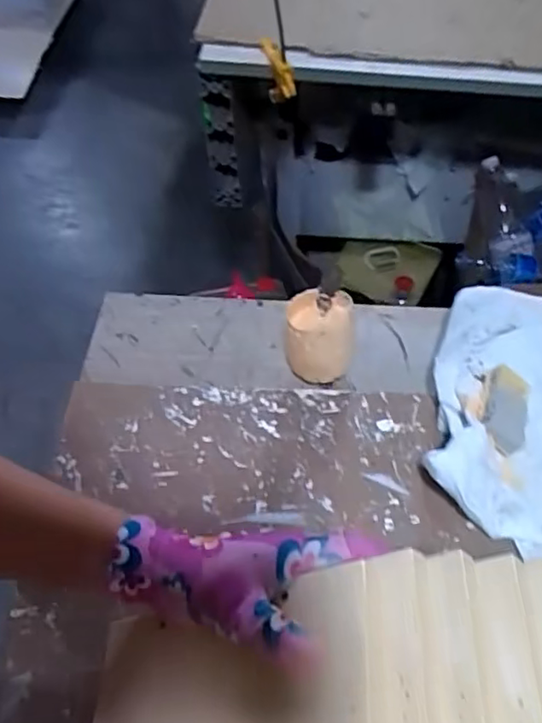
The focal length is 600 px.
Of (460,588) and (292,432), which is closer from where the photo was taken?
(460,588)

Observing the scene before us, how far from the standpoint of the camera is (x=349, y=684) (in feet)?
0.862

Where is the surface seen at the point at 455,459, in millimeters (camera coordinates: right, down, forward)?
(136, 75, 426)

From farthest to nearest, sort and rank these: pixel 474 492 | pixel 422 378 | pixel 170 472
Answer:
1. pixel 422 378
2. pixel 170 472
3. pixel 474 492

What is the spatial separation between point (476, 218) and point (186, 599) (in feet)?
4.503

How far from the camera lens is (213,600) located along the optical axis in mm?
307

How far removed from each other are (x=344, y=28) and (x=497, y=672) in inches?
46.31

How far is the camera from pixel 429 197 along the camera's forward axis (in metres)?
1.478

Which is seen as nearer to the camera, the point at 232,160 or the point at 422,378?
the point at 422,378

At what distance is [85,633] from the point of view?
0.401 meters

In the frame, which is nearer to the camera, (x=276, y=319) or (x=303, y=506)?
(x=303, y=506)

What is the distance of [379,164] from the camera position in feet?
4.748

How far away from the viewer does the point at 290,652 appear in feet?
0.911

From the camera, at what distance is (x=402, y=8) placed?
116.2 centimetres

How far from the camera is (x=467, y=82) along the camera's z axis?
0.973 m

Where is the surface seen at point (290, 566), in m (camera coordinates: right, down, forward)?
(0.011, 0.115, 0.318)

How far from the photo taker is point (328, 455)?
0.491 metres

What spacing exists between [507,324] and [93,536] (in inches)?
16.30

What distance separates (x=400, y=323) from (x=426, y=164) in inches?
37.09

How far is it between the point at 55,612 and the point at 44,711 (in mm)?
63

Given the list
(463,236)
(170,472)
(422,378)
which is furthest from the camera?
(463,236)

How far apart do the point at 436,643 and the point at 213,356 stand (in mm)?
361

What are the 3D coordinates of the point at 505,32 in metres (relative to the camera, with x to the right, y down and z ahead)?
(0.442, -0.596, 1.185)
